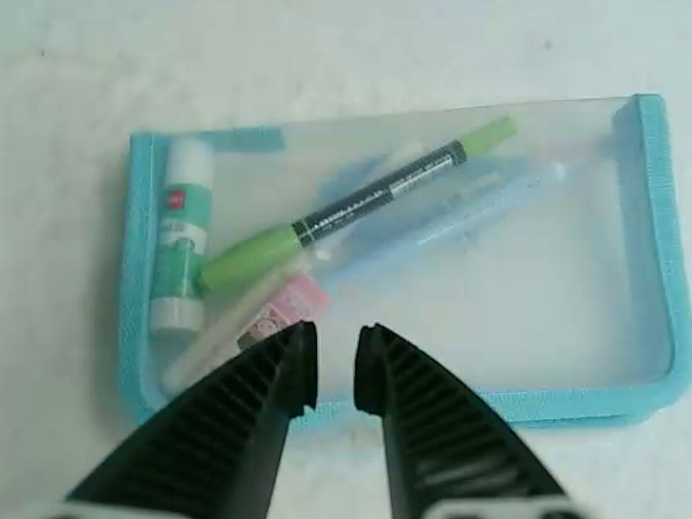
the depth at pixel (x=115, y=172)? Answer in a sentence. Its depth is about 10.8 inches.
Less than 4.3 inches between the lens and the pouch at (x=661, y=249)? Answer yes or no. no
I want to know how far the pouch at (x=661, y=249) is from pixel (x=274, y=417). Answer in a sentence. It comes to 8.3 inches.
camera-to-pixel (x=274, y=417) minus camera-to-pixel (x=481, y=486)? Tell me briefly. Close to 1.1 inches.
